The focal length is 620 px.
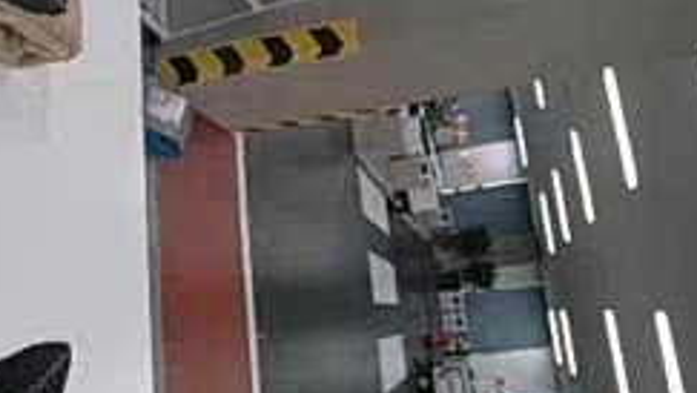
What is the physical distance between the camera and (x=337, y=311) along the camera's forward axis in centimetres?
511.8

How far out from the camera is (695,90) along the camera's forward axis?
14.145ft

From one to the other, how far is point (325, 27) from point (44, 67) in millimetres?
1866

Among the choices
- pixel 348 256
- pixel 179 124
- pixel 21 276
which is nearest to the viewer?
pixel 21 276

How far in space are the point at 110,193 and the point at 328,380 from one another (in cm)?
422.8

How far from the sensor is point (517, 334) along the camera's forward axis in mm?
13216

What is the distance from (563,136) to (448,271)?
4774 mm

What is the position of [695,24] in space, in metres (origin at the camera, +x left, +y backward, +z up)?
(-1.317, -2.396, 0.656)

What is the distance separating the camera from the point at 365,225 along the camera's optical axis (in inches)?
278.50

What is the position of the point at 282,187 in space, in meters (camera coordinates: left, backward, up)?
(0.430, -4.016, 0.057)

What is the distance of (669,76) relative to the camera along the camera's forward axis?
4770 mm

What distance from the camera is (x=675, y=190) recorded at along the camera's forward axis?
5089mm

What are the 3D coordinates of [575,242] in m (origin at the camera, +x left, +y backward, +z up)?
(-3.550, -9.988, -0.717)

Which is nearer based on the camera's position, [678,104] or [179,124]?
[179,124]

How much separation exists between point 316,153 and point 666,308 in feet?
11.362

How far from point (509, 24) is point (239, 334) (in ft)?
5.945

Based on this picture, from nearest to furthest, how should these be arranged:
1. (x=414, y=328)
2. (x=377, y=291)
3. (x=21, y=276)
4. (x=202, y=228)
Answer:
(x=21, y=276) → (x=202, y=228) → (x=377, y=291) → (x=414, y=328)

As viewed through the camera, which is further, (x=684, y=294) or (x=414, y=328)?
(x=414, y=328)

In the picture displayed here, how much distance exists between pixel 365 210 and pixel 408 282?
11.994 feet

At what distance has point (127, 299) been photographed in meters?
0.506

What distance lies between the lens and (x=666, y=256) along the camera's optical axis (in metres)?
5.535

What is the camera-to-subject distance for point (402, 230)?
1068.2 cm

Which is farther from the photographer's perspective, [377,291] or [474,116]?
[474,116]
